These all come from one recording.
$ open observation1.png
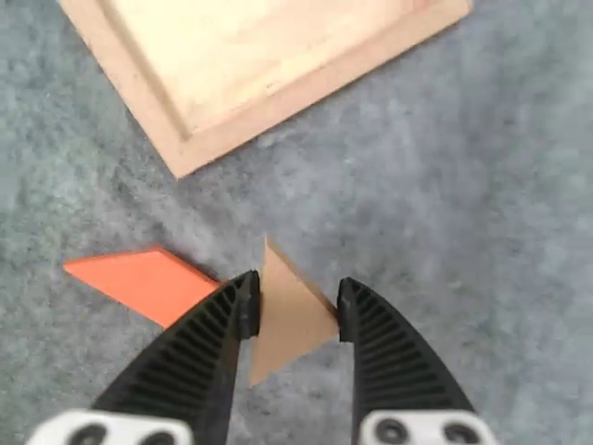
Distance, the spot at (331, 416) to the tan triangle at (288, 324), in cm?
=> Approx. 11.8 cm
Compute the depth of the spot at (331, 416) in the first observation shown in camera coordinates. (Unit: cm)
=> Approx. 21.6 cm
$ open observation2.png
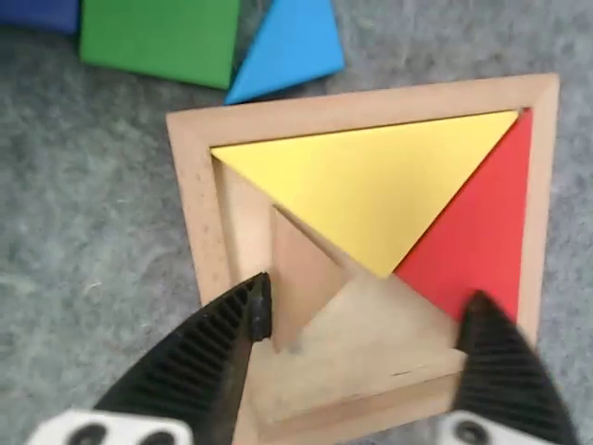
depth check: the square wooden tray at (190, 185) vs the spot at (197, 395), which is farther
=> The square wooden tray at (190, 185)
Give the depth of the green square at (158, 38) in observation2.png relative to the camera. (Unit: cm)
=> Approx. 10.3 cm
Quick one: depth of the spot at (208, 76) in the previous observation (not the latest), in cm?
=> Approx. 15.2 cm
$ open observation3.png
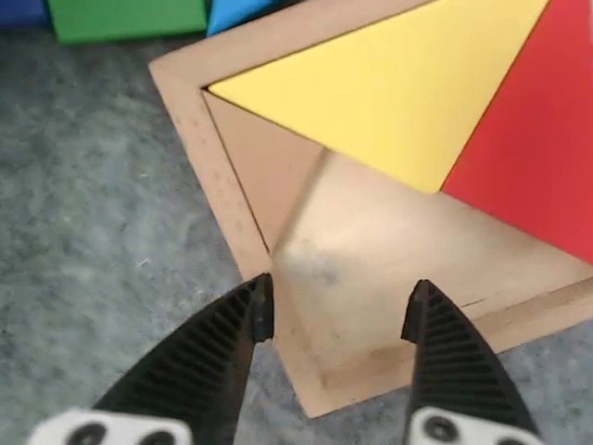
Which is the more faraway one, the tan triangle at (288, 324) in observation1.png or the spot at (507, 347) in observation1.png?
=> The spot at (507, 347) in observation1.png
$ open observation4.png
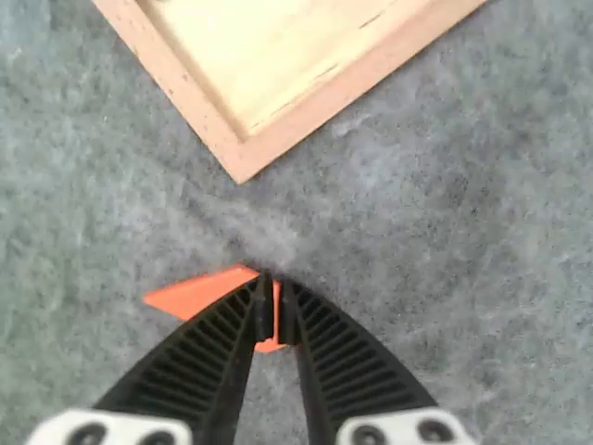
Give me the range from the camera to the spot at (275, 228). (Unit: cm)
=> Approx. 15.5 cm
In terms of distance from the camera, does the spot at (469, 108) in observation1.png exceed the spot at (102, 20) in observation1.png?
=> Yes
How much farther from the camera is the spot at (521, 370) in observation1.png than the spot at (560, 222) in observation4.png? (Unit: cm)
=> 5.5 cm
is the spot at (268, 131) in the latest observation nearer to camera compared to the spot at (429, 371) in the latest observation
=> Yes
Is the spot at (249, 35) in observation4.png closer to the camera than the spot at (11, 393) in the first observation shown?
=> Yes
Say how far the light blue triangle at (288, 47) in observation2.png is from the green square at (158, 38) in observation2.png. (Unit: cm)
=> Approx. 3.4 cm
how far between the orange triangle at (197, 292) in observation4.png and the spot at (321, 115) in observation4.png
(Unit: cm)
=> Approx. 7.4 cm
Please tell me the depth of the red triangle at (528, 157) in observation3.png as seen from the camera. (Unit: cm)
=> Approx. 12.2 cm
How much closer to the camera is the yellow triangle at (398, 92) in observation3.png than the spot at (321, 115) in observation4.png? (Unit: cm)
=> 2.1 cm
